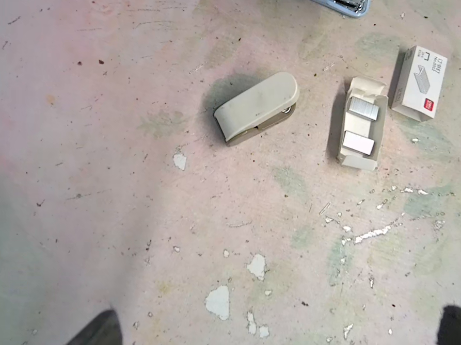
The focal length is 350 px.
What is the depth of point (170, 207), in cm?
25.9
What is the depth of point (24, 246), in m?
0.241
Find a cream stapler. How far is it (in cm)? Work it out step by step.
Position in the image: (255, 110)
Opposite edges: (220, 127), (297, 87)
Size in pixels = √((297 − 220)² + (127 − 87)²) = 87 px
Real size ≈ 6.2 cm
Distance from the camera = focal length × real size ÷ size in pixels = 350 × 6.2 ÷ 87 = 24.9 cm
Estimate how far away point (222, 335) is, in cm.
24.6
